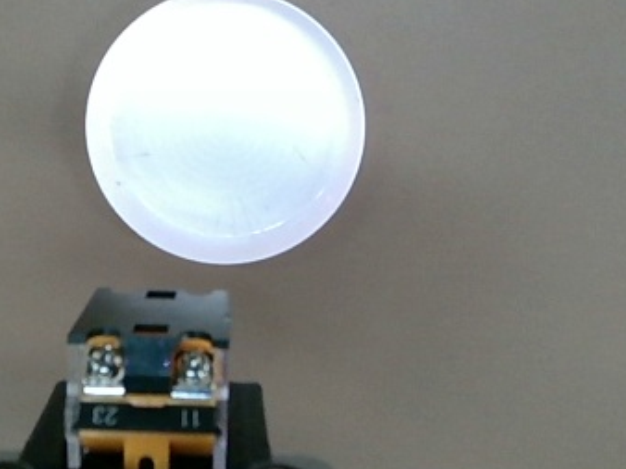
How far is the spot at pixel column 250, row 393 from me, looking through this camera?
A. 15.5 centimeters
B. 25.1 centimeters
Answer:
A
Camera-to-spot at pixel column 249, row 219 range?
A. 91.0 centimeters
B. 49.9 centimeters
Answer:
B
Along the viewing direction, how far away is the spot at pixel column 395, row 232?
A. 402.7 centimeters
B. 52.0 centimeters
C. 102.8 centimeters
D. 203.5 centimeters
Answer:
B
